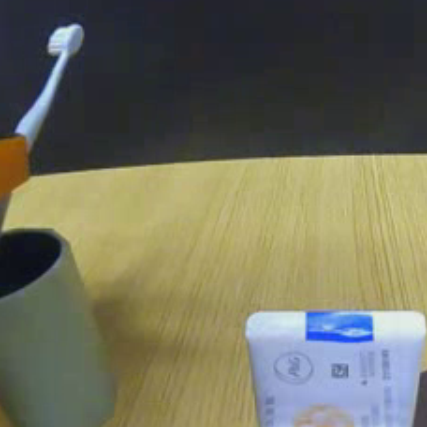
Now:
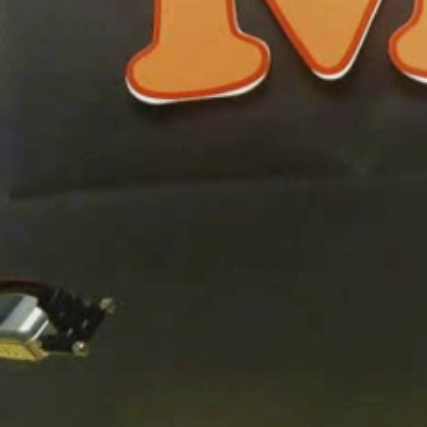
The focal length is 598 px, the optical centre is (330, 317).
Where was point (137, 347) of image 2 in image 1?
[122, 57]
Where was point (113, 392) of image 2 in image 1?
[97, 106]
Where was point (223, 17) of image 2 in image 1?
out of view
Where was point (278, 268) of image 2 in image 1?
out of view
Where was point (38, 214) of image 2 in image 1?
out of view
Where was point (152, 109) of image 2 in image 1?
out of view
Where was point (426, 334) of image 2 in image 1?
[402, 33]
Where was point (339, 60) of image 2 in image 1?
out of view
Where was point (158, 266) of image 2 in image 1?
out of view
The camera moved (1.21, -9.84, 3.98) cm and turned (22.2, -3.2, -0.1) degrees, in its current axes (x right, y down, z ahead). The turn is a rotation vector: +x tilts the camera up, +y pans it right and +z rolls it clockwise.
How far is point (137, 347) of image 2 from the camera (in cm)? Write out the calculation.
Same point in image 1: (122, 57)
Lens distortion: too large to triangulate
Depth ≈ 52.0 cm
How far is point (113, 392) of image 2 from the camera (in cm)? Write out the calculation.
Same point in image 1: (97, 106)
Lens distortion: too large to triangulate
Depth ≈ 54.3 cm
